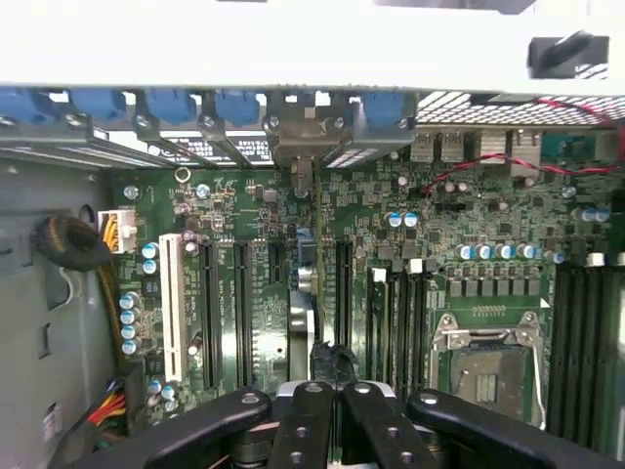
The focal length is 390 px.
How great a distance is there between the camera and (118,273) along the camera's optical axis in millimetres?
228

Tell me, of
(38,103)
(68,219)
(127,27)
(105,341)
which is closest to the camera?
(127,27)

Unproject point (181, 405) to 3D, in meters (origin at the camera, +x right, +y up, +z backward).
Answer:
(-0.082, -0.104, -0.239)

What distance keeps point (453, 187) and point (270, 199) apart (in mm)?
108

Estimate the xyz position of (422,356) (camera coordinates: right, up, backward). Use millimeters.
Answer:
(70, -75, -244)

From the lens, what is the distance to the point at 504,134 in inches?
8.18

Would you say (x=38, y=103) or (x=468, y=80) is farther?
(x=38, y=103)

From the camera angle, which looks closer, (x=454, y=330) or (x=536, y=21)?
(x=536, y=21)

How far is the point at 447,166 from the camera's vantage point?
0.770 ft

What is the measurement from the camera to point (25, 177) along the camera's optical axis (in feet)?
0.52

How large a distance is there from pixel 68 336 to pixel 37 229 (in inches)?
2.32

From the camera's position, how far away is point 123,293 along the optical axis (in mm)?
230

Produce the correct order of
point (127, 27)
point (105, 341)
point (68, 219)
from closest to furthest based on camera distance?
point (127, 27)
point (68, 219)
point (105, 341)

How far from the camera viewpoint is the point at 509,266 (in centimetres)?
24.5

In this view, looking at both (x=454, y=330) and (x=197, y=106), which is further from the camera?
(x=454, y=330)

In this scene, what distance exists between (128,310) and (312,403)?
0.17 meters

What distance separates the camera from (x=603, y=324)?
25.1 cm

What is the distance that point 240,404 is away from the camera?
0.318 feet

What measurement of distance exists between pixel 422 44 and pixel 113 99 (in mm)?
83

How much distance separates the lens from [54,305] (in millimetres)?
179

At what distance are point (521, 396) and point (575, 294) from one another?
0.249 feet

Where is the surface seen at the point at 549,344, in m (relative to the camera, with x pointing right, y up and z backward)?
(0.158, -0.070, -0.253)

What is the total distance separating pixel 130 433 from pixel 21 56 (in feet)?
0.68
